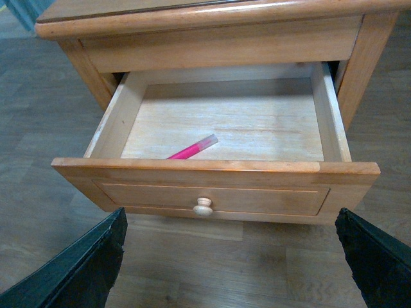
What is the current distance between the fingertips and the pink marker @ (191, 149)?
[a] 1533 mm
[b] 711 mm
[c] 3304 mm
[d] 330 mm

[d] 330 mm

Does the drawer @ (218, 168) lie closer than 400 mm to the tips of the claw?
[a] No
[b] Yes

[b] Yes

